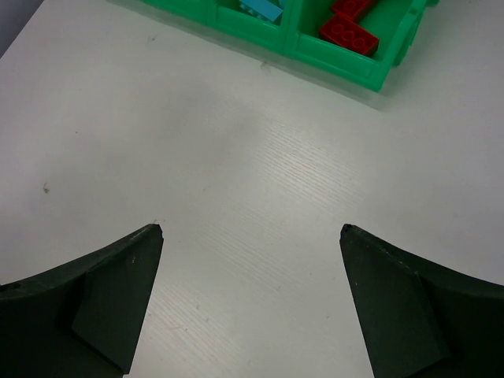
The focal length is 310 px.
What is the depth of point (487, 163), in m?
0.298
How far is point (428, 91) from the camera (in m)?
0.332
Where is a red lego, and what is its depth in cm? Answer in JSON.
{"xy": [340, 31], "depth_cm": 35.3}
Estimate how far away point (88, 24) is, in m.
0.518
